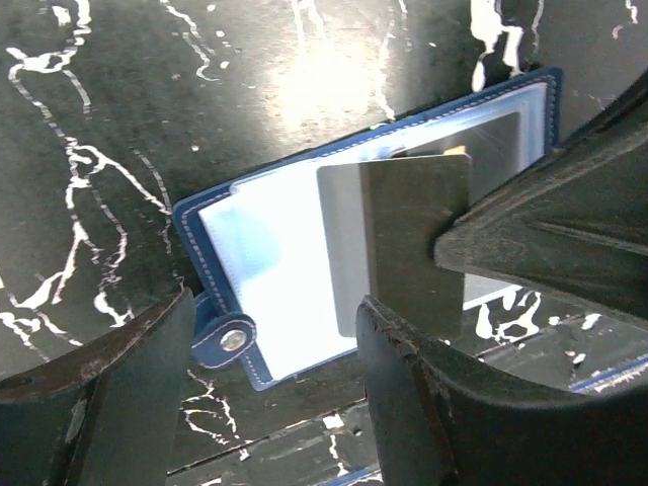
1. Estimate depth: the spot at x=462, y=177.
Around 16.1 cm.
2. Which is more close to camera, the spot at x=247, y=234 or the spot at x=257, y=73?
Looks like the spot at x=257, y=73.
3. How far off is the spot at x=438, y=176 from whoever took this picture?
The camera is 16.1 cm from the spot at x=438, y=176.
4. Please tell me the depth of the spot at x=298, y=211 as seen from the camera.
17.0 cm from the camera.
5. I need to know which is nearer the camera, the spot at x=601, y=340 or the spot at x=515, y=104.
The spot at x=515, y=104, I think.
